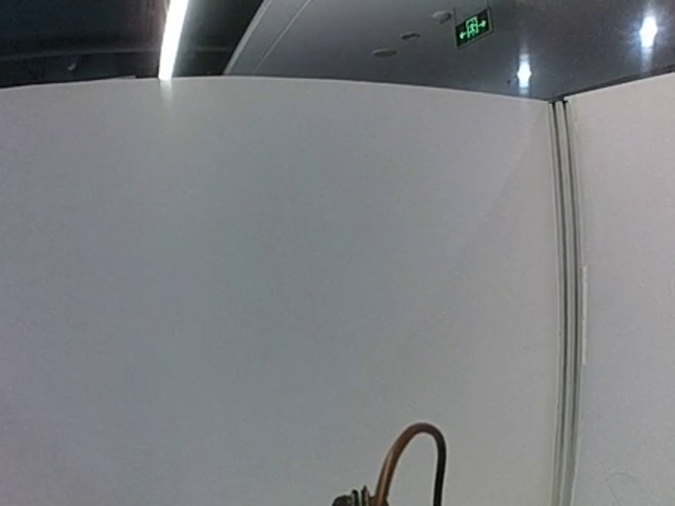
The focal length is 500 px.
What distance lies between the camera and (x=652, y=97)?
672mm

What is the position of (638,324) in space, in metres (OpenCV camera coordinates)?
(0.509, 0.120, 0.737)

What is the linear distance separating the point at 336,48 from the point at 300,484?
3067mm

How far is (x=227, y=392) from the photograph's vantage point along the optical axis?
2.101ft

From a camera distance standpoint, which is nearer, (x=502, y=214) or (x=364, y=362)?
(x=364, y=362)

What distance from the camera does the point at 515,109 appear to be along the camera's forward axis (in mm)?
819

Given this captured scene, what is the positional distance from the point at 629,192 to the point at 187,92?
70.5 centimetres

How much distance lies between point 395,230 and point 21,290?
521 mm

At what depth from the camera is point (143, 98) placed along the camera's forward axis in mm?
590

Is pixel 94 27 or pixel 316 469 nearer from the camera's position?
pixel 316 469

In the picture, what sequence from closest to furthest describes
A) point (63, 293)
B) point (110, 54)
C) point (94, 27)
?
point (63, 293) < point (94, 27) < point (110, 54)

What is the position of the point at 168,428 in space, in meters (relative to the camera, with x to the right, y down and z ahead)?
(-0.225, 0.230, 0.610)

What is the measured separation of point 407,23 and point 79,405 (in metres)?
2.787

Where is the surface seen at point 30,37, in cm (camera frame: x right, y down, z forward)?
(-263.0, -182.5, 346.0)

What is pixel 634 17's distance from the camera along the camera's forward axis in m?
2.039

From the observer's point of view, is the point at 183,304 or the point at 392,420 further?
the point at 392,420

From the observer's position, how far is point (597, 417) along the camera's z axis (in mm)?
824

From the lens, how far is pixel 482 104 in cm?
79.1

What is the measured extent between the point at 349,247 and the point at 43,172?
16.67 inches

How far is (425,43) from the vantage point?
2.986 m

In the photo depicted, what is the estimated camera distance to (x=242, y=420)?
0.648m

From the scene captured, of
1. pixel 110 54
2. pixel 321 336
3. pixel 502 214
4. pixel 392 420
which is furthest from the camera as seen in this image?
pixel 110 54

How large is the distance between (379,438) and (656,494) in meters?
0.515
